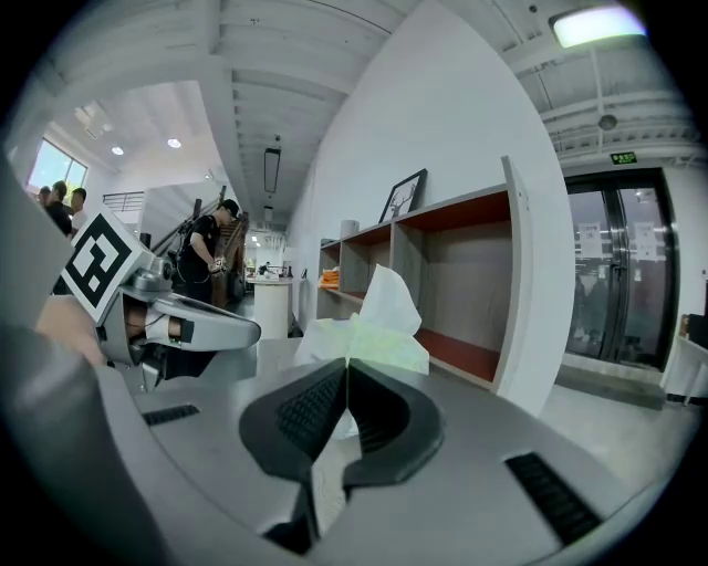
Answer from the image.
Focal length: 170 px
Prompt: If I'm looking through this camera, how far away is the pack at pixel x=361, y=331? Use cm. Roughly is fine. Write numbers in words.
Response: twelve centimetres

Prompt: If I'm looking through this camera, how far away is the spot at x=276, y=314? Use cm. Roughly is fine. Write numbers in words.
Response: one hundred thirty-two centimetres

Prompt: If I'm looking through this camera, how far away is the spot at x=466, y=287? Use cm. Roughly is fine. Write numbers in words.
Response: thirty-four centimetres

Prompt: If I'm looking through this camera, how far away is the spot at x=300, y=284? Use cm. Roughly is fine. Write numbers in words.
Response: two hundred fifteen centimetres

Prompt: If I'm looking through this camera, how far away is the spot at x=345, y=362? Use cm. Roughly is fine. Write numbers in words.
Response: ten centimetres

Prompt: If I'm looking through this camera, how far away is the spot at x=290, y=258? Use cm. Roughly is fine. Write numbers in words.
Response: one hundred ninety-nine centimetres

